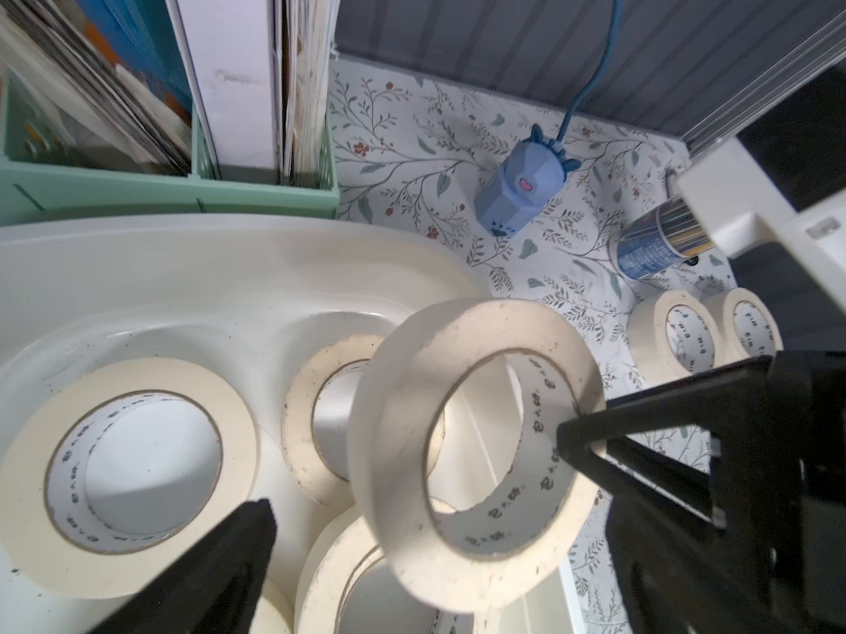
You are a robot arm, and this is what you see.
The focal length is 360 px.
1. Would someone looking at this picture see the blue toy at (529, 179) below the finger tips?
no
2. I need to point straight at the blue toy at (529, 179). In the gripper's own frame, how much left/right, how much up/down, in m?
right 0.087 m; up 0.046 m
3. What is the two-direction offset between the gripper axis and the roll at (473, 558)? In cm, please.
right 1.4 cm; down 4.8 cm
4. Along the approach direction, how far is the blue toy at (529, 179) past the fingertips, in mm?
approx. 283 mm
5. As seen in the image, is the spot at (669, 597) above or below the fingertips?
below
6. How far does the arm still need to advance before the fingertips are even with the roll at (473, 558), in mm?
approx. 19 mm
